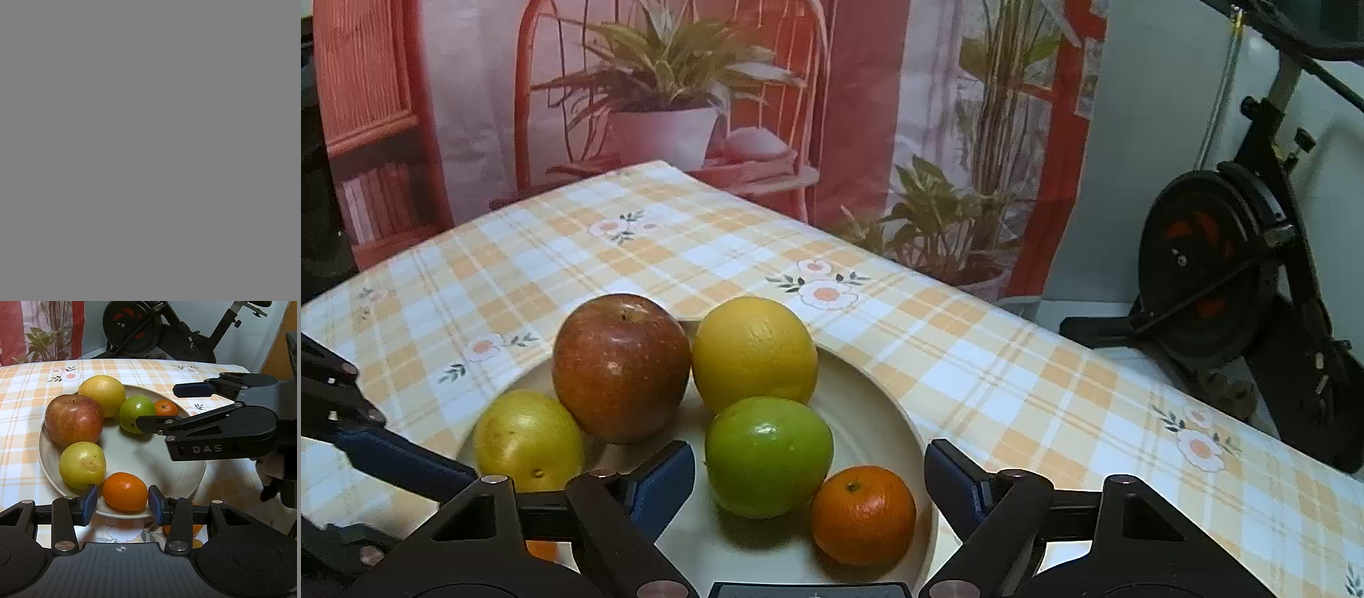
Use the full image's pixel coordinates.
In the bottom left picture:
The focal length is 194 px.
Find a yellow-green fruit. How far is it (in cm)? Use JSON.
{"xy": [82, 465], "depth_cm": 16.7}
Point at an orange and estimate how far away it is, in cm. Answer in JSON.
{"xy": [124, 494], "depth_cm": 15.7}
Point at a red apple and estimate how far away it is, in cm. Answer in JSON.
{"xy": [73, 421], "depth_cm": 18.4}
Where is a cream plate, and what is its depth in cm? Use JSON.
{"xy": [177, 475], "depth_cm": 21.4}
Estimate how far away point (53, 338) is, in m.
0.717
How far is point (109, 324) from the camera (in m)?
1.236
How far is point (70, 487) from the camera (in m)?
0.178
